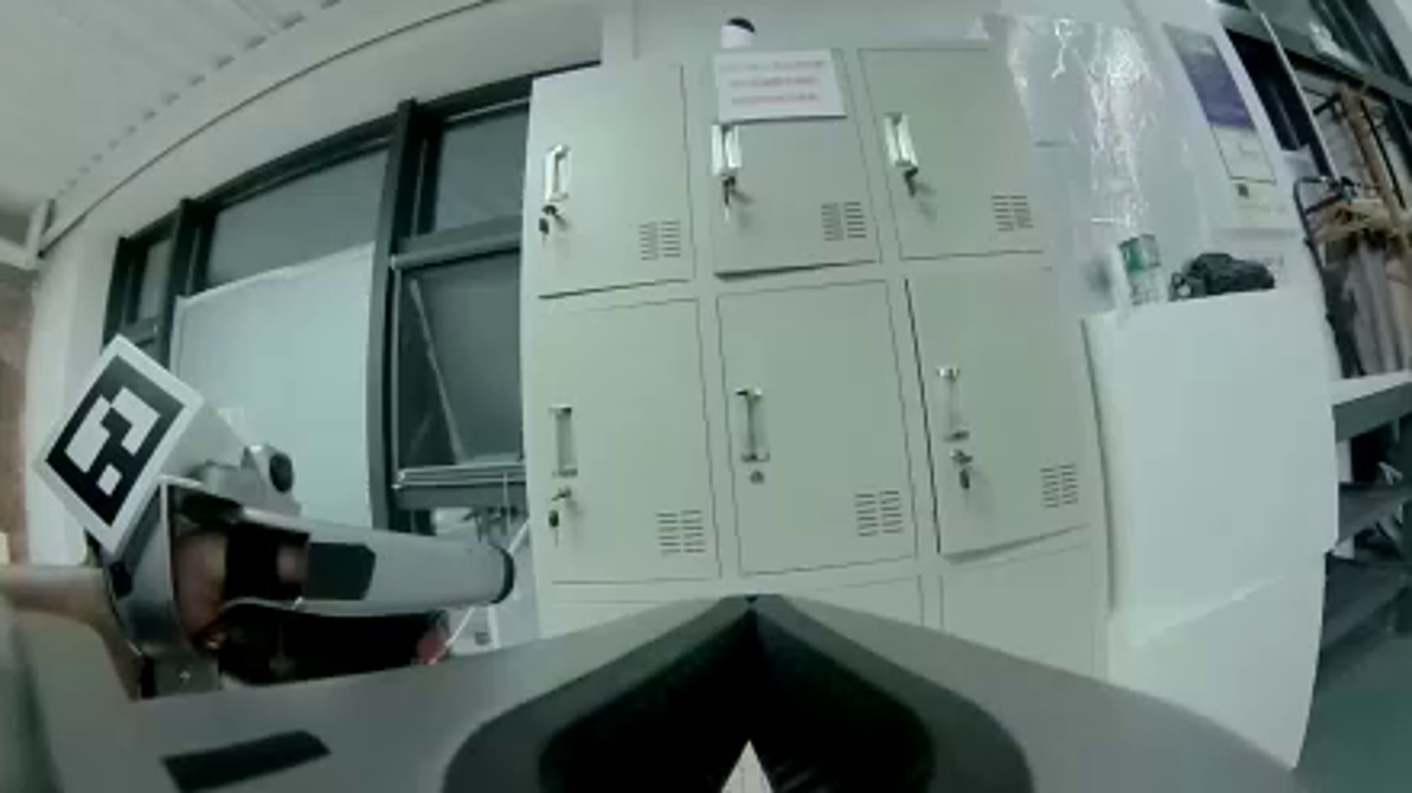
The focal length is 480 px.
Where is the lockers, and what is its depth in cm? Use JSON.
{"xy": [787, 364], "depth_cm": 71.2}
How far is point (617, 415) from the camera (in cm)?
70.8
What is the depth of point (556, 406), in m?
0.712
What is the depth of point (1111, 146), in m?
0.770
